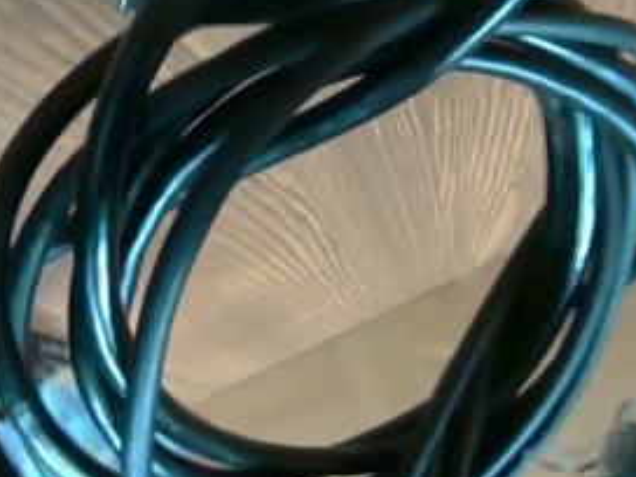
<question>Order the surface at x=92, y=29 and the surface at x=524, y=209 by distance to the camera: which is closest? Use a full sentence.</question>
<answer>Of the surface at x=92, y=29 and the surface at x=524, y=209, nearest the camera position is the surface at x=92, y=29.</answer>
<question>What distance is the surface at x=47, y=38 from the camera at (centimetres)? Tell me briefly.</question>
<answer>Measured from the camera, the surface at x=47, y=38 is 26.0cm away.</answer>
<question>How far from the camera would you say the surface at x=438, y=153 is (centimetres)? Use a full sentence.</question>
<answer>The range from the camera to the surface at x=438, y=153 is 51.7cm.</answer>
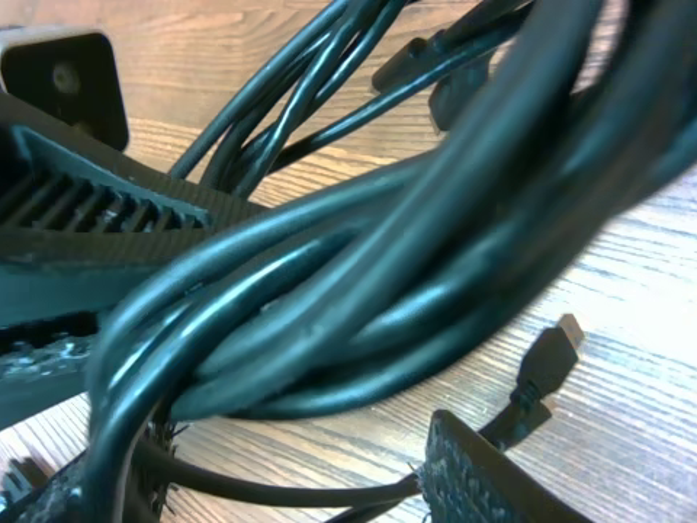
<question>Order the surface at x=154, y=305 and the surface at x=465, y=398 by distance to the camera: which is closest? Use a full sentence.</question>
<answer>Of the surface at x=154, y=305 and the surface at x=465, y=398, nearest the camera position is the surface at x=154, y=305.</answer>
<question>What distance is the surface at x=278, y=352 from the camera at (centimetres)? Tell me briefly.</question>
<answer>Measured from the camera, the surface at x=278, y=352 is 5.3cm away.</answer>
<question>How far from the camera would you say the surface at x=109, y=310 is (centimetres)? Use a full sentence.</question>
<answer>The range from the camera to the surface at x=109, y=310 is 7.2cm.</answer>
